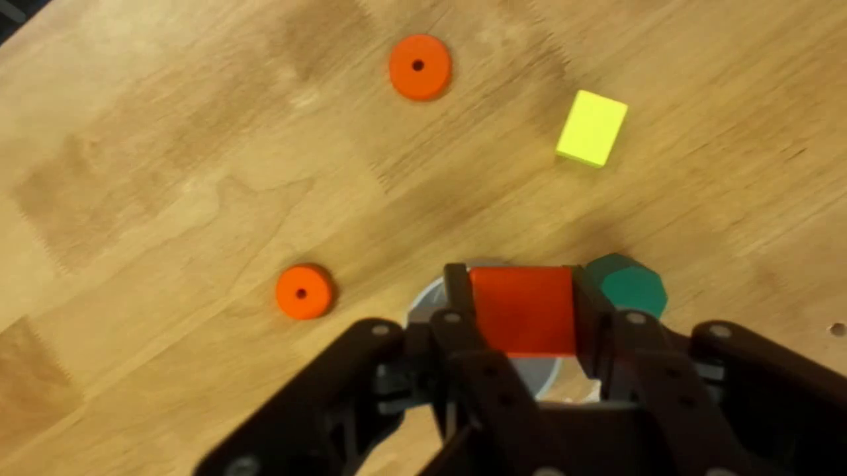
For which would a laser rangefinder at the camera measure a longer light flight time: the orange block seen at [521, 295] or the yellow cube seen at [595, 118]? the yellow cube
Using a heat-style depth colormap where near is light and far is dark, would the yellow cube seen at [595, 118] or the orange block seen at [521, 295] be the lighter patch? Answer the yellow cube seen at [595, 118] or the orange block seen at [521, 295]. the orange block
